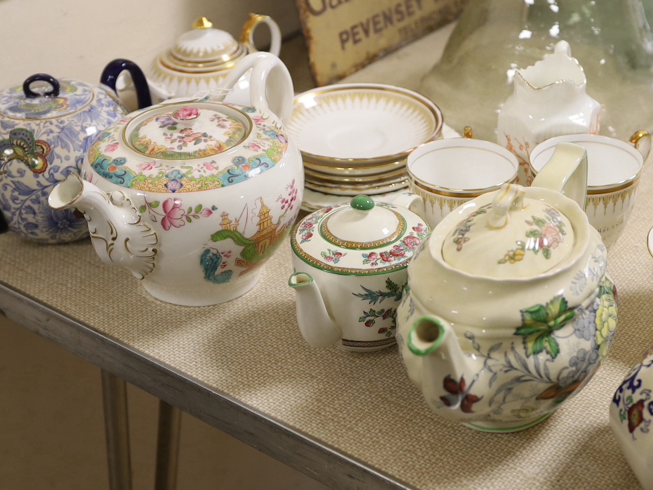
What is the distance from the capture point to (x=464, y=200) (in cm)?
75

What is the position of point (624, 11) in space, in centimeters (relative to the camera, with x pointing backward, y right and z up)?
(-108, 43, 34)

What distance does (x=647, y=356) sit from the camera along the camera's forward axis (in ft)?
1.82

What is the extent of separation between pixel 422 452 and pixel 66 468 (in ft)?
2.85

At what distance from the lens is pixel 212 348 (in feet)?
2.37

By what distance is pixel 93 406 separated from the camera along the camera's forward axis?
1.24 metres

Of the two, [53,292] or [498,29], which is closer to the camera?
[53,292]

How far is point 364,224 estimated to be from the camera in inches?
26.0

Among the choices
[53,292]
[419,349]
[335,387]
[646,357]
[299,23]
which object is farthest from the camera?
[299,23]

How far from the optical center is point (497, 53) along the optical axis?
1124mm

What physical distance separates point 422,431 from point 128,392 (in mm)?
831

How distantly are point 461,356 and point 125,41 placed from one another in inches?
31.3

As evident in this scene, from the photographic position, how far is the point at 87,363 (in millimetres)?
1168

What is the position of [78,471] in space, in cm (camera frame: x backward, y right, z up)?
(-128, -44, -40)

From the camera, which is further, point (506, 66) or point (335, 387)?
point (506, 66)

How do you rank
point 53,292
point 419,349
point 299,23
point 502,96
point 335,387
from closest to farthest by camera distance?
point 419,349 < point 335,387 < point 53,292 < point 502,96 < point 299,23

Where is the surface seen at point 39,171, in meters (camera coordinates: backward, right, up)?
(-0.77, -0.31, 0.08)

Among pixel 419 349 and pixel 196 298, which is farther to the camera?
pixel 196 298

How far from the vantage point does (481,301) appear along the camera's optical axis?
1.68 ft

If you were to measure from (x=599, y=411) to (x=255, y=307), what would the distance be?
0.35 m

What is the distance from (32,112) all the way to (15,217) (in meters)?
0.12

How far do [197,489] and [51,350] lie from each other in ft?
1.68

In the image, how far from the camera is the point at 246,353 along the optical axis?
716 mm
